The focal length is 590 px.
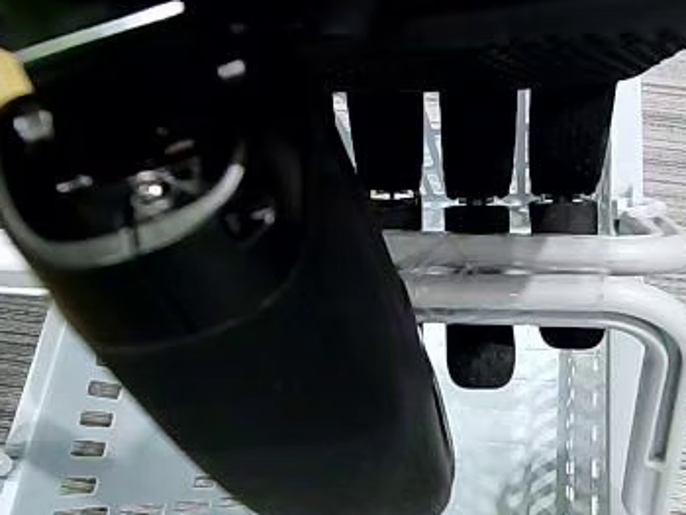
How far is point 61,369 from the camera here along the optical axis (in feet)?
0.915

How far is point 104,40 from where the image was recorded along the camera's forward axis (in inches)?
2.15

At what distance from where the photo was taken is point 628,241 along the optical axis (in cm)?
9.6

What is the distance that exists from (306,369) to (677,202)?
85.4cm

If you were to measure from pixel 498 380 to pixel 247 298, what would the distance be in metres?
0.093

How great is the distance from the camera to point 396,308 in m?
0.072

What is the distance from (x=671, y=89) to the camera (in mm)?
895

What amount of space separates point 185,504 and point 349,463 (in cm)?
30.4

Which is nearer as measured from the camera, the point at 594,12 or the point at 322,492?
the point at 594,12

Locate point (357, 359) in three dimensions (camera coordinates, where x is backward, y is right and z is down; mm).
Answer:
(-68, 2, 12)

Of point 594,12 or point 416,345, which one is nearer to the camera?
point 594,12

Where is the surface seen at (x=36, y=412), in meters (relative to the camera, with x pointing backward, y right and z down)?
(-0.269, -0.127, 0.065)

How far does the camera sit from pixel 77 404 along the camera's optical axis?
0.936ft

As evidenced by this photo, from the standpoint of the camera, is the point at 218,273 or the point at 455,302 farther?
the point at 455,302

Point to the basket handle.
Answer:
(590, 263)

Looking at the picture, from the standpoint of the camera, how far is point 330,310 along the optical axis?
0.206 feet

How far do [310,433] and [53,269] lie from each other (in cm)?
3.3

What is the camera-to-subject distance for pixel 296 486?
79 millimetres
